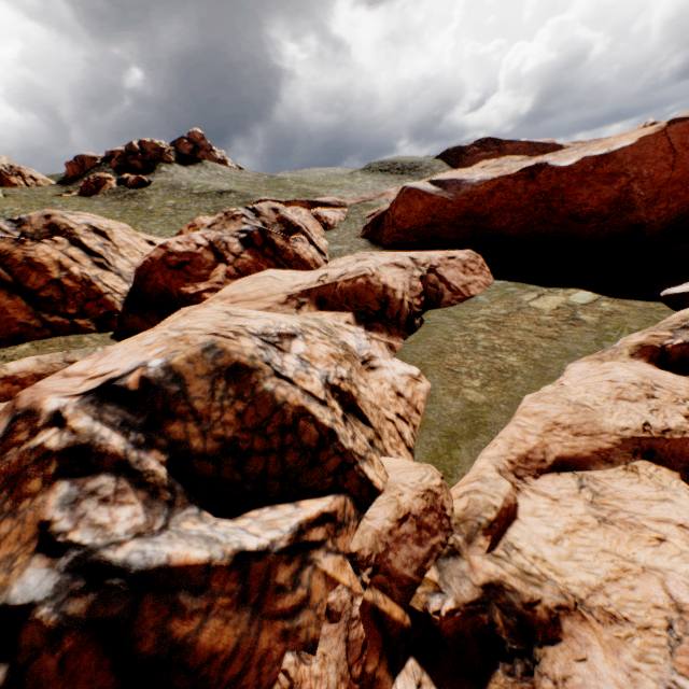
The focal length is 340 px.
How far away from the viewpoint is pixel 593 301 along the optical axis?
72.2ft

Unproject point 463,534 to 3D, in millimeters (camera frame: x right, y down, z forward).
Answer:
(2889, 4615, 8367)

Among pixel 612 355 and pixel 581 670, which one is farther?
pixel 612 355

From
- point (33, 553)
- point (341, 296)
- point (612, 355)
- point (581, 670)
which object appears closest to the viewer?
point (33, 553)

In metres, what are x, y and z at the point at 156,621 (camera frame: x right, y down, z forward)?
(-2.73, 4.03, 5.01)

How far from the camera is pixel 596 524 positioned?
8.52m

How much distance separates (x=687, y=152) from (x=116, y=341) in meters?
42.1

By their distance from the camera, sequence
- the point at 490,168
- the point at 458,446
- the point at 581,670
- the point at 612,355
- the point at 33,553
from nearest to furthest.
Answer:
1. the point at 33,553
2. the point at 581,670
3. the point at 458,446
4. the point at 612,355
5. the point at 490,168

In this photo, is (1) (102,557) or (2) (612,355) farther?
(2) (612,355)

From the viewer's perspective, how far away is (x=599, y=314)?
20.7 metres

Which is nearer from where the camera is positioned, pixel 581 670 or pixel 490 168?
pixel 581 670

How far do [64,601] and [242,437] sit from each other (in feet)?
12.0

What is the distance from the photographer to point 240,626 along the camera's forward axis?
18.4 feet

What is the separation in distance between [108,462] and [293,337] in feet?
17.7

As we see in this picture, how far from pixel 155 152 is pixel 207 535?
80.3 metres

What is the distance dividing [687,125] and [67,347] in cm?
4478

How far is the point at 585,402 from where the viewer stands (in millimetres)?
11477

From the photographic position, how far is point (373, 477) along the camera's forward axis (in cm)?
862

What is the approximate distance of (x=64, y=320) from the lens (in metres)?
22.2

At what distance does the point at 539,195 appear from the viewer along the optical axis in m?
29.3

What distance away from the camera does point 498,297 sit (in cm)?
2375

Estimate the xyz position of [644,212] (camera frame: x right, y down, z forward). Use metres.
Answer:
(23.96, -10.54, 27.53)

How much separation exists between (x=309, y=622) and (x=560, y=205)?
34123 mm
